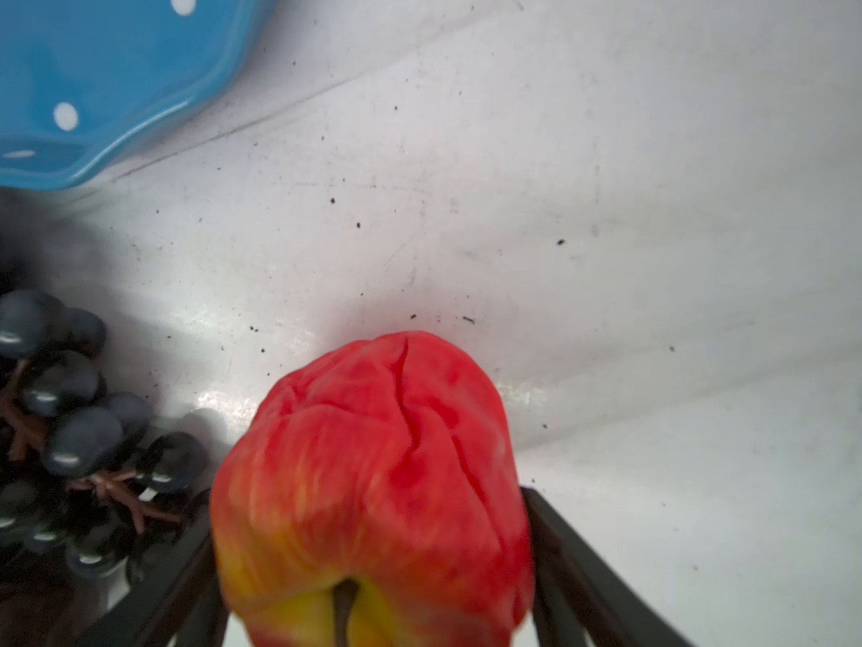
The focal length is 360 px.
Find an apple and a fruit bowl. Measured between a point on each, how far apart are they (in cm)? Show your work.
Apple: pixel (326, 527), depth ~ 5.9 cm
Fruit bowl: pixel (21, 90), depth ~ 10.7 cm
Offset across the image ~ 13.5 cm
Depth offset = 10.7 - 5.9 = 4.8 cm
Straight-line distance = sqrt(offset across the image**2 + depth offset**2) = sqrt(13.5**2 + 4.8**2) = 14.3 cm
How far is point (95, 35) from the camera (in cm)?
10.2
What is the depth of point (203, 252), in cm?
12.0
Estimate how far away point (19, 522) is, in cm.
9.6
